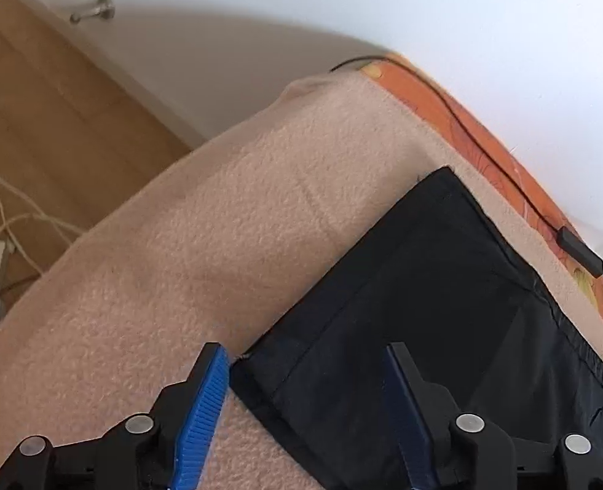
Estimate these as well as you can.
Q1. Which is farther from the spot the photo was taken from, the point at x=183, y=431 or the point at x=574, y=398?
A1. the point at x=574, y=398

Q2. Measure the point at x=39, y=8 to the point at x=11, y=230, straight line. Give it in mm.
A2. 578 mm

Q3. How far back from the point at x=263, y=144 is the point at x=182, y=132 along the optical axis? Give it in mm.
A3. 409 mm

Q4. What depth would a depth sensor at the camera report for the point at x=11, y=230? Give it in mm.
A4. 430 mm

